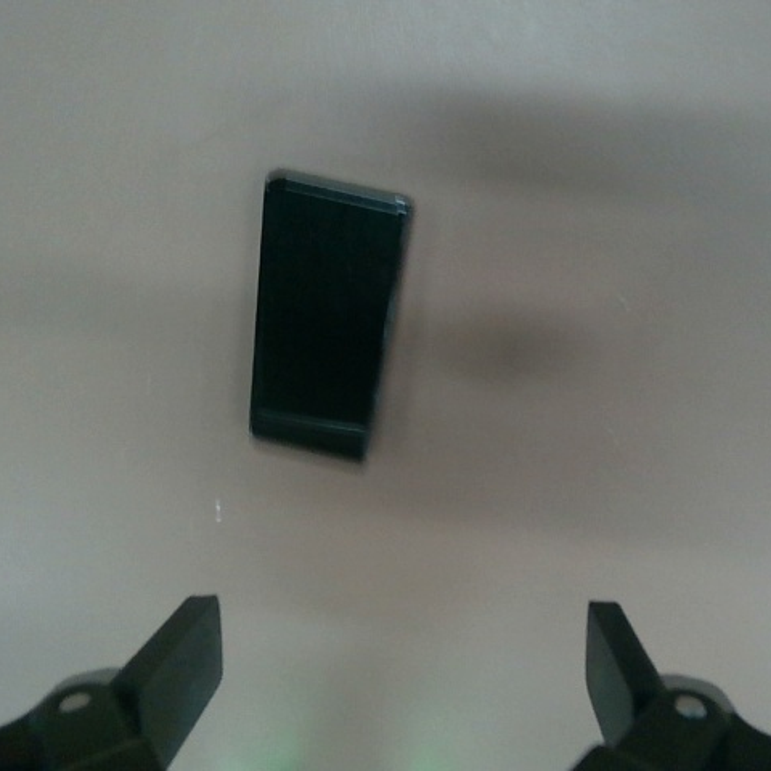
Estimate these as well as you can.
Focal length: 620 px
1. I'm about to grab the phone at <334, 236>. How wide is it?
0.070 meters
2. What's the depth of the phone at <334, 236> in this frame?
0.302 meters
